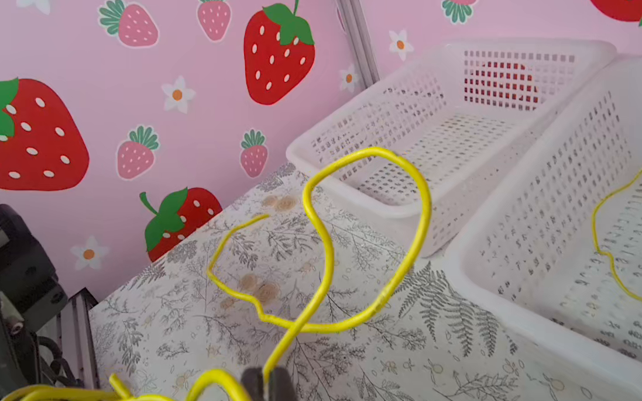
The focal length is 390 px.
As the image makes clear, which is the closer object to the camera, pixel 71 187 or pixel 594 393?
pixel 594 393

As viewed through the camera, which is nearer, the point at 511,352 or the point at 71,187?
the point at 511,352

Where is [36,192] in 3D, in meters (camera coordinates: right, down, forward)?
(-0.469, -0.013, 0.588)

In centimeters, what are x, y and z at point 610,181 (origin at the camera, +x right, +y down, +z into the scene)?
(29.5, -2.2, 45.5)

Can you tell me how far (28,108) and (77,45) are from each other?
12.0 cm

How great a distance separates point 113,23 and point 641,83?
70.0 cm

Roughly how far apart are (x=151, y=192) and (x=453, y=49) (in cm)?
57.7

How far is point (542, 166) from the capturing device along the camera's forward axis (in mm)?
394

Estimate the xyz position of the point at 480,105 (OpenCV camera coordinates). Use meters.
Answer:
(0.250, -0.147, 0.667)

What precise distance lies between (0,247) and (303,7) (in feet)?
2.361

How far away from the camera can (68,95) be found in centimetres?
57.4

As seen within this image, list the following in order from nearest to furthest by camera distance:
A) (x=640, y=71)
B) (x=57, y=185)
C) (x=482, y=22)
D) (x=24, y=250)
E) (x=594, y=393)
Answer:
(x=24, y=250)
(x=594, y=393)
(x=640, y=71)
(x=57, y=185)
(x=482, y=22)

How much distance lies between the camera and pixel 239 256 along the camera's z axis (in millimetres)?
603

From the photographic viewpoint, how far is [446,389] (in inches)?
14.60

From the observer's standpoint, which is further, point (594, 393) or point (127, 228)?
point (127, 228)

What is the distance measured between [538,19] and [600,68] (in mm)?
167

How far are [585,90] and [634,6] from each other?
161 millimetres

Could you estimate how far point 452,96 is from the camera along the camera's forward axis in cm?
69.1

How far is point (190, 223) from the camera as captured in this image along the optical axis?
2.513ft

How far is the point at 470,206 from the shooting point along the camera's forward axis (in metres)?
0.456

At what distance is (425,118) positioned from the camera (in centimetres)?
68.2

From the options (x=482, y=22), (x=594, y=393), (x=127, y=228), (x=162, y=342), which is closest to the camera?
(x=594, y=393)

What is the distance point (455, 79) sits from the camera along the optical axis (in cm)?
68.0
